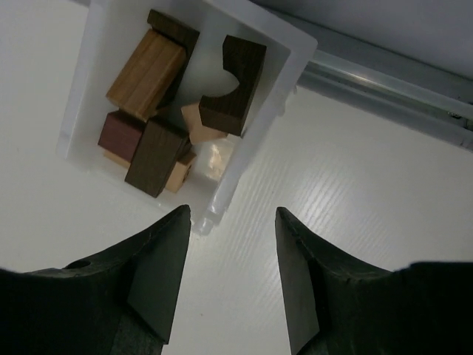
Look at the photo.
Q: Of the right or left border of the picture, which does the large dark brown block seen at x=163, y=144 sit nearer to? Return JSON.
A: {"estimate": "left"}
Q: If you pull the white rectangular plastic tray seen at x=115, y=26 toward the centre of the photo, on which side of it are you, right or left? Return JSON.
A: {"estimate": "right"}
